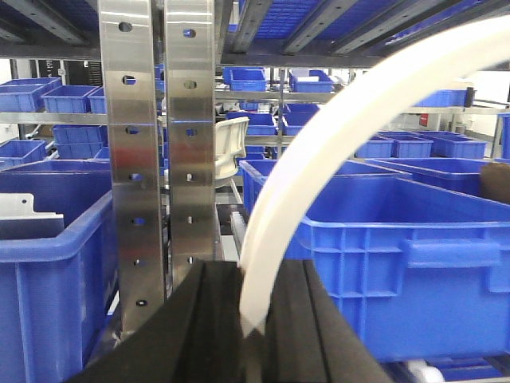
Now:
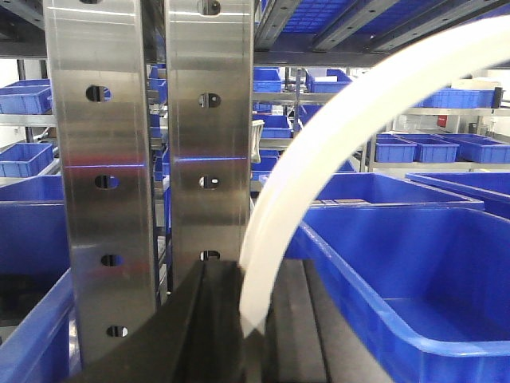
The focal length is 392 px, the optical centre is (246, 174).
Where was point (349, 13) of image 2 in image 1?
[305, 24]
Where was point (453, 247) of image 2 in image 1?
[386, 209]
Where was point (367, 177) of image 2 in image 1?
hidden
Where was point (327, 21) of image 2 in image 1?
[291, 29]
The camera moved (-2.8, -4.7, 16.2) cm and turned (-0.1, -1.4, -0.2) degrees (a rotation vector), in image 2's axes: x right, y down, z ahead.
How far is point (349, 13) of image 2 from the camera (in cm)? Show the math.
Same point in image 1: (305, 24)
Lens distortion: small
With the camera's turn undone = (305, 24) rotated by (0.1, 1.4, 0.2) degrees = (315, 23)
Shift in x = 315 − 349 = -34 px
Pixels from centre = 315 − 246 = 69 px
Depth = (focal length × move right − pixels from centre × move ahead) ÷ shift = (392 × (-2.8) − 69 × 16.2) ÷ (-34) = (-1097.6 − 1117.8) ÷ (-34) = -2215.4 ÷ (-34) = 65.2 cm
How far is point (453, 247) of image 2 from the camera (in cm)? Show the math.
Same point in image 1: (386, 209)
Lens distortion: small
With the camera's turn undone = (386, 209) rotated by (0.1, 1.4, 0.2) degrees = (397, 209)
Shift in x = 397 − 453 = -56 px
Pixels from centre = 397 − 246 = 151 px
Depth = (focal length × move right − pixels from centre × move ahead) ÷ shift = (392 × (-2.8) − 151 × 16.2) ÷ (-56) = (-1097.6 − 2446.2) ÷ (-56) = -3543.8 ÷ (-56) = 63.3 cm
